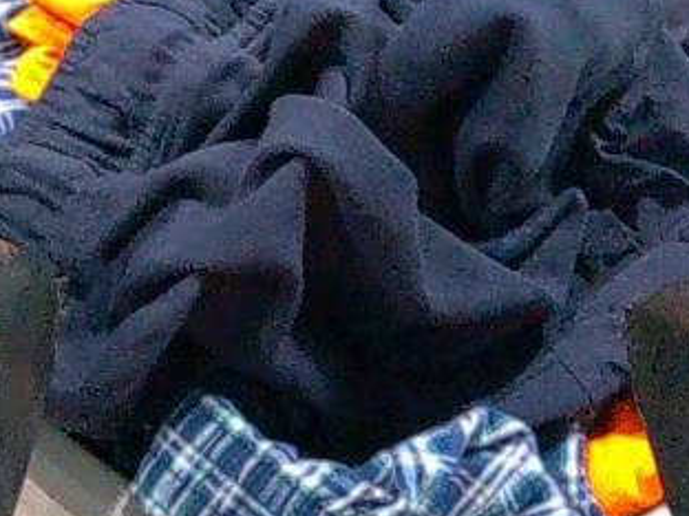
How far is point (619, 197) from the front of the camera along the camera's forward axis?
32.7 cm

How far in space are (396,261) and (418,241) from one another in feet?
0.036

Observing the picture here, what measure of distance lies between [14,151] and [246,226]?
0.084m

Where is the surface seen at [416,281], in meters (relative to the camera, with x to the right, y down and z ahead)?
(0.020, 0.007, 0.255)

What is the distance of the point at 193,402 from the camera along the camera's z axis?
240 millimetres

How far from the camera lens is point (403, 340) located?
0.884 feet

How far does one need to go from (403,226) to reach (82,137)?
0.345 feet

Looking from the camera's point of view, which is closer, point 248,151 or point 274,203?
point 274,203

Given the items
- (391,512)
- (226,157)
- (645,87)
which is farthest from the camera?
(645,87)

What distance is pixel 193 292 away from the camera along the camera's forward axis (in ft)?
0.726

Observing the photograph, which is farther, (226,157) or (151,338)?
(226,157)

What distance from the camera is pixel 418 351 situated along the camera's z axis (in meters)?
0.274

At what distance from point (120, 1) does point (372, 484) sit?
0.177 m

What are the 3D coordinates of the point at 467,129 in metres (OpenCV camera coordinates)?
(0.036, -0.038, 0.270)

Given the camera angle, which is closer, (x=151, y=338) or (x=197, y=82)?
(x=151, y=338)

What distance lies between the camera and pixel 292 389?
249 millimetres

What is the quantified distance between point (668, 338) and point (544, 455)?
18.8cm

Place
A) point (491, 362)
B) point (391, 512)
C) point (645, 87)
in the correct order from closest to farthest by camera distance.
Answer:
point (391, 512) < point (491, 362) < point (645, 87)

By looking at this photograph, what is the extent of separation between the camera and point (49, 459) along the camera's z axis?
10.06 inches

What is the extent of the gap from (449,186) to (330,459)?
0.311 feet

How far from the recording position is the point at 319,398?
25.6 centimetres

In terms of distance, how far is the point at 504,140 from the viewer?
0.877 ft

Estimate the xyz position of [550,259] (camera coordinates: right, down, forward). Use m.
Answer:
(0.069, 0.001, 0.304)
